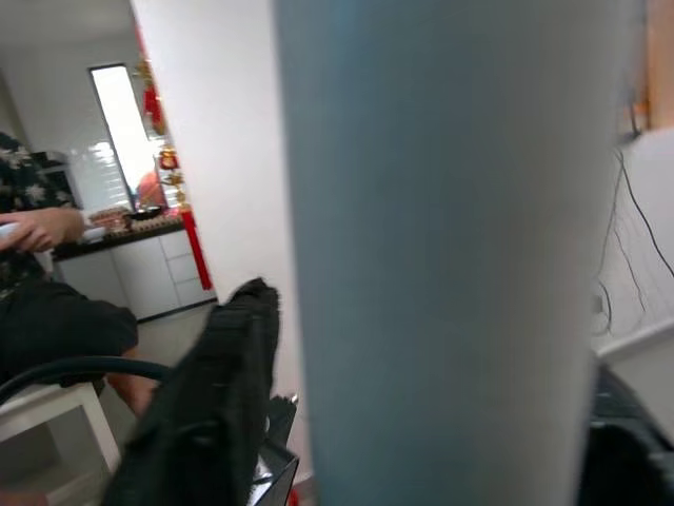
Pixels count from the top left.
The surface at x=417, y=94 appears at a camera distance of 42 mm.
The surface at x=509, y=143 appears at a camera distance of 45 mm.
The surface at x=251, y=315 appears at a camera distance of 81 mm.
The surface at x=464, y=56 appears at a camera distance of 41 mm.
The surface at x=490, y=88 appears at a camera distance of 43 mm.
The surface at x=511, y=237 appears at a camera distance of 48 mm.
